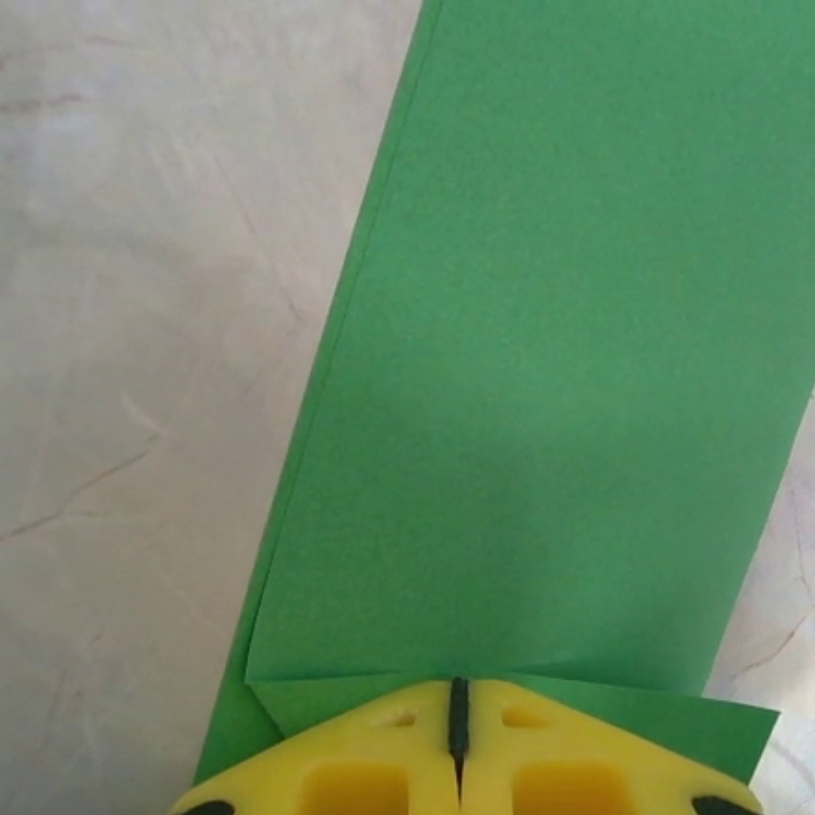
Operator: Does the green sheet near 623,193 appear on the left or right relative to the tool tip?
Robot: right
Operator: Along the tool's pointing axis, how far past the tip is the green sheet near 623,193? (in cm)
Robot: 2.3
